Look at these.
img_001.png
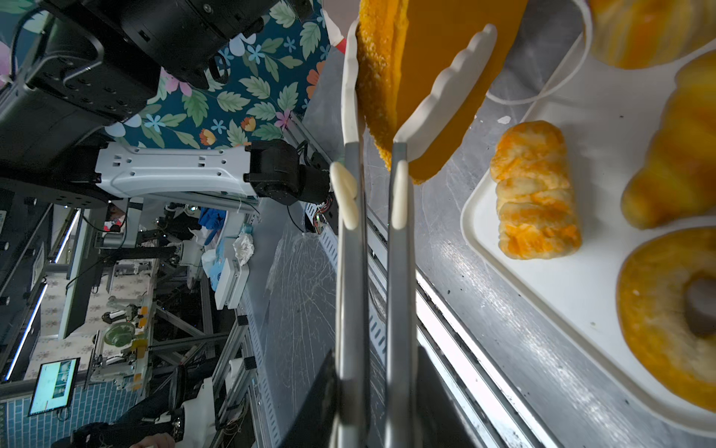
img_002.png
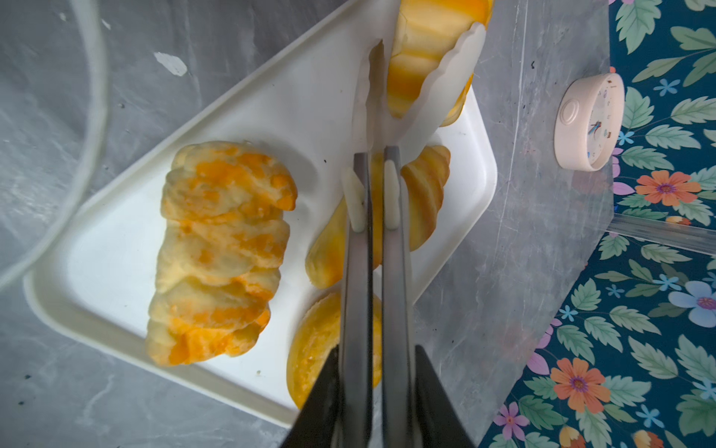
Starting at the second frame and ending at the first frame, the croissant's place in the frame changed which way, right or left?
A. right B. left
A
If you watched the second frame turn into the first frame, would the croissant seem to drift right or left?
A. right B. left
A
